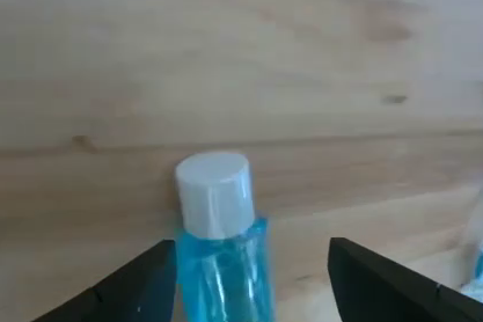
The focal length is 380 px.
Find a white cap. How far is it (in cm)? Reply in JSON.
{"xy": [213, 173], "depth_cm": 11.3}
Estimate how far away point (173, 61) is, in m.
0.11
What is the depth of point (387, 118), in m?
0.17
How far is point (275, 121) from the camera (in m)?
0.14
